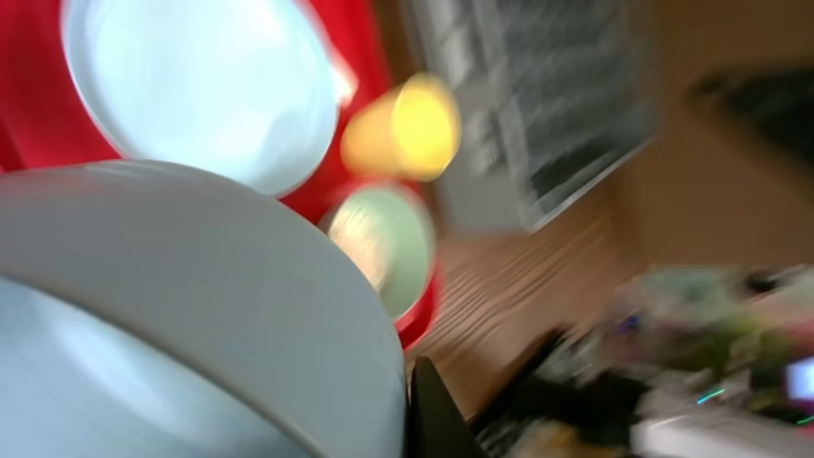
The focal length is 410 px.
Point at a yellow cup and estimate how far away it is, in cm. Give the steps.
Location: (402, 132)
Edge pixels: (378, 100), (431, 178)
Apparent size = √((431 − 378)² + (178 − 100)²) = 94 px
Actual size ≈ 7.5 cm
Depth = focal length × actual size / apparent size = 410 × 7.5 / 94 = 32.7 cm
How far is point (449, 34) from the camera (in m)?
0.41
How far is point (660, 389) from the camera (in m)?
0.45
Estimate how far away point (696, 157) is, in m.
0.76
